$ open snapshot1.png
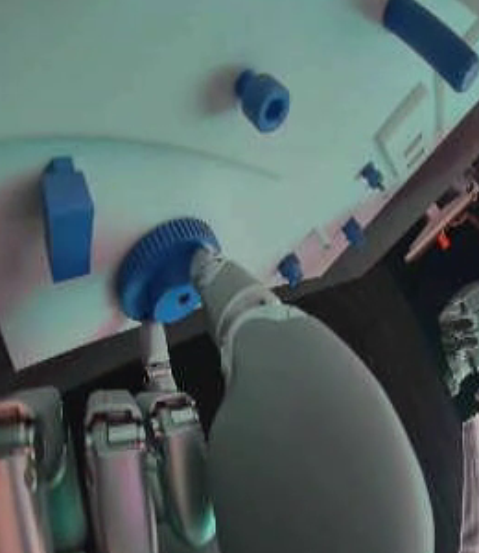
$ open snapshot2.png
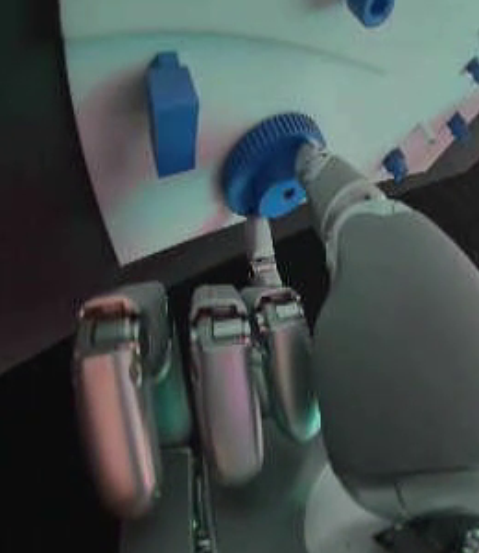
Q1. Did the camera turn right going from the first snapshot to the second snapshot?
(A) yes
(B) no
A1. B

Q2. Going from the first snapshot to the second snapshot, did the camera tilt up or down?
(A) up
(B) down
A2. B

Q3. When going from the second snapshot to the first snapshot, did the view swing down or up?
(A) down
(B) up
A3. B

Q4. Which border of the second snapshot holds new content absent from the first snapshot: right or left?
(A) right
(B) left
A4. B

